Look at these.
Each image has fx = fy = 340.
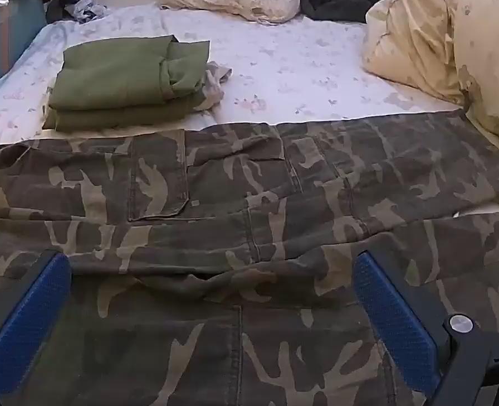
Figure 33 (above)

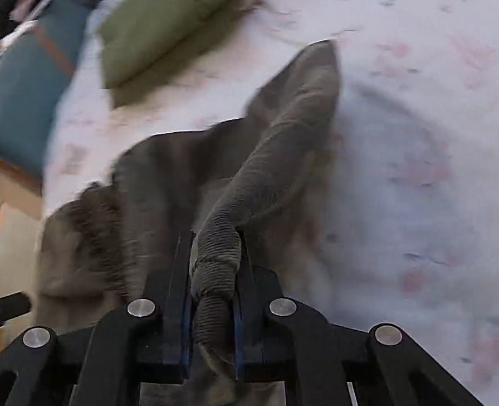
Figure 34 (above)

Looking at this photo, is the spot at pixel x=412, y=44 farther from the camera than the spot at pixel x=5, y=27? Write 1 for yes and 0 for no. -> 0
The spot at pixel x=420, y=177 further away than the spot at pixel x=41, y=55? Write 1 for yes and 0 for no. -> 0
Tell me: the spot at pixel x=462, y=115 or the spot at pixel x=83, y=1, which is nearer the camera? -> spot at pixel x=462, y=115
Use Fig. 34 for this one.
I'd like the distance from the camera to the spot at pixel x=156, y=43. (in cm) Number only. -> 41.9
